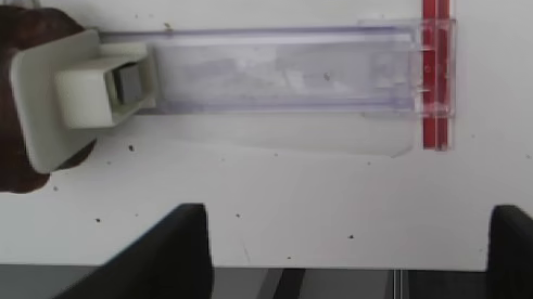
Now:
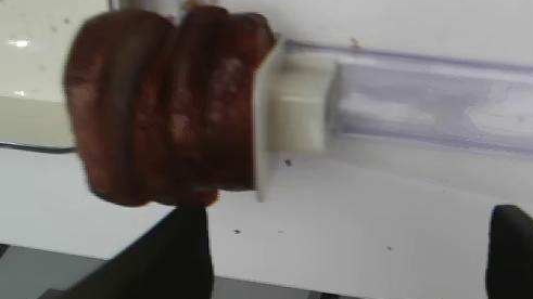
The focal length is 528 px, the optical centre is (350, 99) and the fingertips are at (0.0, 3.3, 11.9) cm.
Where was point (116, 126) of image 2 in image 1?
out of view
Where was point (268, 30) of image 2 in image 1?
[72, 23]
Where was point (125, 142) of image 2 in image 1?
out of view
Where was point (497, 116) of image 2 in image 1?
[305, 77]
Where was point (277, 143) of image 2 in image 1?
[64, 121]
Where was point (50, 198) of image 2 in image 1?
out of view
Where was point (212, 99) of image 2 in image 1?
out of view
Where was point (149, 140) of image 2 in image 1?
out of view
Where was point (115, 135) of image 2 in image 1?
out of view
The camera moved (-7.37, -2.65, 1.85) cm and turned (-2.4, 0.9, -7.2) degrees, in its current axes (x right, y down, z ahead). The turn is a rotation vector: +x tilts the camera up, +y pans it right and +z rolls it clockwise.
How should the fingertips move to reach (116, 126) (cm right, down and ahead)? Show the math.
Match in image 1: out of view, so can't triangulate
Depth: about 14.2 cm
Right of the camera = (x - centre x) * depth / focal length = (116 - 350) * 14.2 / 528 = -6.3 cm
Down from the camera = (y - centre y) * depth / focal length = (126 - 99) * 14.2 / 528 = 0.7 cm
Offset = (right, down, depth) - fingertips = (-6.3, 0.7, 14.2) - (0.0, 3.3, 11.9) = (-6.3, -2.6, 2.3) cm
Between the fingers? no
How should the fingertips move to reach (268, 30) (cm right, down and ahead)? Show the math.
Match in image 1: (72, 23)
Lens distortion: small
Corrected for the turn = (72, 23) rotated by (2.4, -0.9, 7.2) degrees = (72, -36)
Parallax in x = 72 - 268 = -196 px
Pixels from centre = 72 - 350 = -278 px
Depth = (focal length * move right - pixels from centre * move ahead) / parallax = (528 * (-7.37) - (-278) * 1.85) / (-196) = (-3891.36 - (-514.3)) / (-196) = -3377.06 / (-196) = 17.2 cm
Right of the camera = (x - centre x) * depth / focal length = (268 - 350) * 17.2 / 528 = -2.7 cm
Down from the camera = (y - centre y) * depth / focal length = (30 - 99) * 17.2 / 528 = -2.2 cm
Offset = (right, down, depth) - fingertips = (-2.7, -2.2, 17.2) - (0.0, 3.3, 11.9) = (-2.7, -5.5, 5.3) cm
Between the fingers? no
